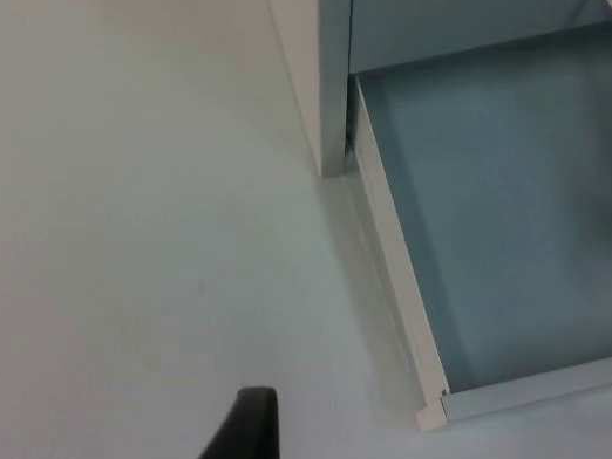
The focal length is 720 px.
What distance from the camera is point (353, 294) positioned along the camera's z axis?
0.43 m

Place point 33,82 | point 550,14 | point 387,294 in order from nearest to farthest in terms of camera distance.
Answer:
point 550,14
point 387,294
point 33,82

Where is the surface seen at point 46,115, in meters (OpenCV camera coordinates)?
(-0.179, -0.079, 0.497)

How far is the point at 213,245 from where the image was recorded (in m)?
0.45

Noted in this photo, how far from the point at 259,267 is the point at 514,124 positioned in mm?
182

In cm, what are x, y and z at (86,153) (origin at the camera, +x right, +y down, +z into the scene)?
(-14.7, -5.1, 48.1)

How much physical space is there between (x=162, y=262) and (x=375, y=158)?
14.5cm

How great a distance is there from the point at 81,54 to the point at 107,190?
0.12m

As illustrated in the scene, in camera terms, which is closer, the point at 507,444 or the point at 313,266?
the point at 507,444

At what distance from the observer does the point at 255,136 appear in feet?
1.59

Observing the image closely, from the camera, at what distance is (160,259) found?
443 millimetres

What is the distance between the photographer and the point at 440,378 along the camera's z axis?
0.37 metres

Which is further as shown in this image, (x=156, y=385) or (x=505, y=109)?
(x=505, y=109)

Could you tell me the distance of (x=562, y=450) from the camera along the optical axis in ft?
1.26

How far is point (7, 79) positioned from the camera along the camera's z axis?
1.682 feet

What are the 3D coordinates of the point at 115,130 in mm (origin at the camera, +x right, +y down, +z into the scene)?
(-130, -67, 490)

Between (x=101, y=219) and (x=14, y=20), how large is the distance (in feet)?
0.63

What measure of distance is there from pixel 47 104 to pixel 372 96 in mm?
226

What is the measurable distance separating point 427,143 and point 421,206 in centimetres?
4.3

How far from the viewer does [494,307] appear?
410 mm

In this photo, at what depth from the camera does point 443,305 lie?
16.14 inches

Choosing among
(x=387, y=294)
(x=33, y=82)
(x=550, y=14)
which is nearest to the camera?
(x=550, y=14)
